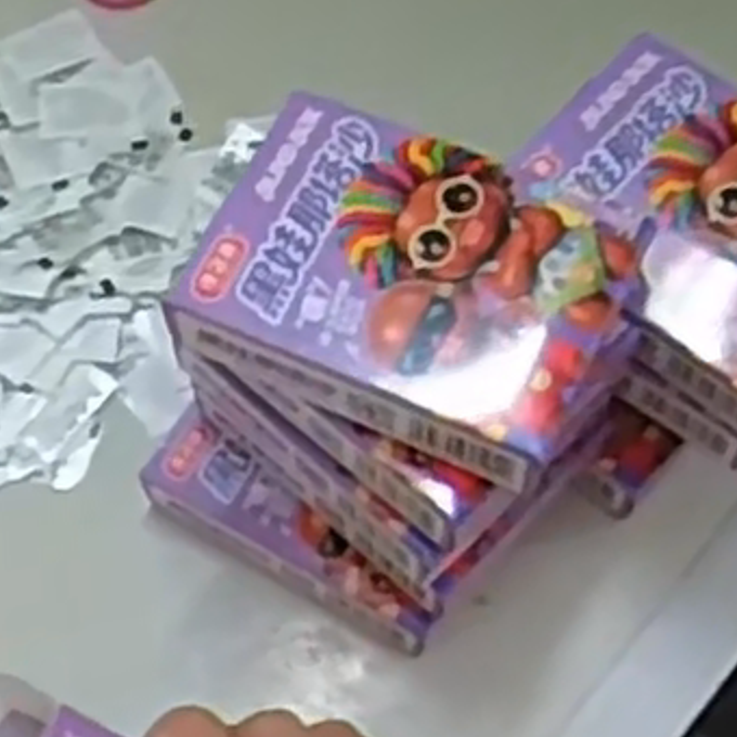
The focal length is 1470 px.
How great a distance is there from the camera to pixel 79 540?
0.427 m

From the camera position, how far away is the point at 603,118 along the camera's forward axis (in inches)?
14.52

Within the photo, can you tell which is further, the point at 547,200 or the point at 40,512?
the point at 40,512

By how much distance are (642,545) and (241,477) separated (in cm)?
11.4

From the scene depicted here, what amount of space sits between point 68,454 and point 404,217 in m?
0.153

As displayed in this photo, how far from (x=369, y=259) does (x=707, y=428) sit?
0.098 meters

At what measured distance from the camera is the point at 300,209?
336 mm

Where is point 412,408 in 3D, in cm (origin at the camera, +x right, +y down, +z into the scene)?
(0.9, 0.9, 31.6)

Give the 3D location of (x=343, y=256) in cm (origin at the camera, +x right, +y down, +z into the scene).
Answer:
(-0.6, -2.5, 32.9)

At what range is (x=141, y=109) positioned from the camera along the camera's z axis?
1.590 ft

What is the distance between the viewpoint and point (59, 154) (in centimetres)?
47.2

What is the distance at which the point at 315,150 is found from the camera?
343mm

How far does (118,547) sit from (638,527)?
14.9 cm

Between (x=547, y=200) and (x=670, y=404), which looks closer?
(x=547, y=200)

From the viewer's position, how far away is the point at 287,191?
33.8 centimetres

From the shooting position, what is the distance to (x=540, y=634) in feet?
1.337

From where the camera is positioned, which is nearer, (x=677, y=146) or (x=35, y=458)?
(x=677, y=146)

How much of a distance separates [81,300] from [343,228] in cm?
14.1

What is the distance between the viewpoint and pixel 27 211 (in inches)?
18.03

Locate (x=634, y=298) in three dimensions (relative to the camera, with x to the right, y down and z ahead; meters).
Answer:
(0.061, -0.016, 0.345)

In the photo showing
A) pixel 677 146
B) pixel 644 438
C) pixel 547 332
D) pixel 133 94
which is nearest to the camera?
pixel 547 332

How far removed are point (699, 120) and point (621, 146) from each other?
20mm

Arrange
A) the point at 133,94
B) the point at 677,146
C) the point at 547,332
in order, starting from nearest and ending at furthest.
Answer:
the point at 547,332 → the point at 677,146 → the point at 133,94
